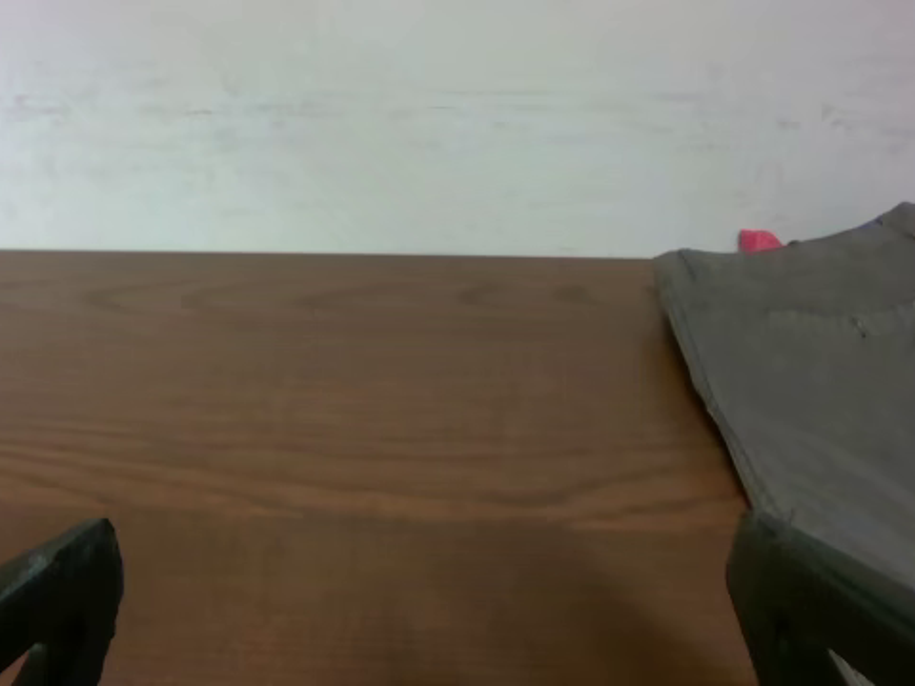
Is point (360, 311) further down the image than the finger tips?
No.

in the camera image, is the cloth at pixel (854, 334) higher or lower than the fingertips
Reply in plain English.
The cloth at pixel (854, 334) is higher in the camera image.

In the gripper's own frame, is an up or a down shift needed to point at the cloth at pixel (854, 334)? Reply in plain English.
Shift down.

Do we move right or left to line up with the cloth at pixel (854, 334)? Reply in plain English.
I'm going with right.

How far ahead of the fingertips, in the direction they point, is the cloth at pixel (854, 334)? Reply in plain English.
Estimated 31.5 cm.

